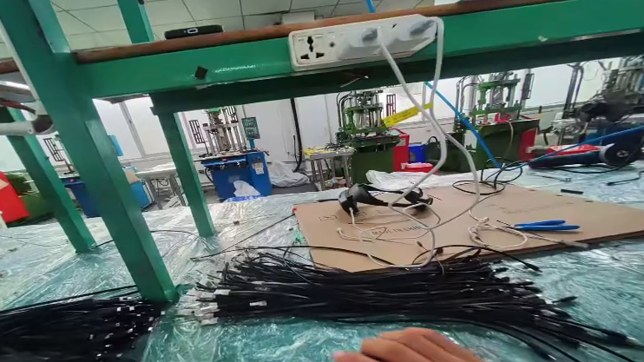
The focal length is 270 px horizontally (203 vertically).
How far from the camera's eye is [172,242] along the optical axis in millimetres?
756

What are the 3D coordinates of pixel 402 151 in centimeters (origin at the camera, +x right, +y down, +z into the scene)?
(105.2, -50.8, 395.6)

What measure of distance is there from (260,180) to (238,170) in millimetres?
388

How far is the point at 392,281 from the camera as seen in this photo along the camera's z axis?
46.0cm

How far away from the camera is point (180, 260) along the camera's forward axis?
24.44 inches

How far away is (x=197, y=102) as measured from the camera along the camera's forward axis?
2.064ft

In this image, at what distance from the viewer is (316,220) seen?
32.88 inches

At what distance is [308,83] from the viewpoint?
2.041 ft

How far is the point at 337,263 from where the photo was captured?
0.543 meters

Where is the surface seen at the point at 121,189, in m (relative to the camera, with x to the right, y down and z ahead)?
(-0.303, 0.017, 0.372)

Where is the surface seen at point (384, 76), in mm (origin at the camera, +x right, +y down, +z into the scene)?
(128, -295, 650)

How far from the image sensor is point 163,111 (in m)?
0.633

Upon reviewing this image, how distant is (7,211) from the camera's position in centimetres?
450.3

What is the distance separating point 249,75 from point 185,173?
43.8cm

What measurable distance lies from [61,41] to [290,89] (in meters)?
0.402

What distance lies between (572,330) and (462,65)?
54.3cm
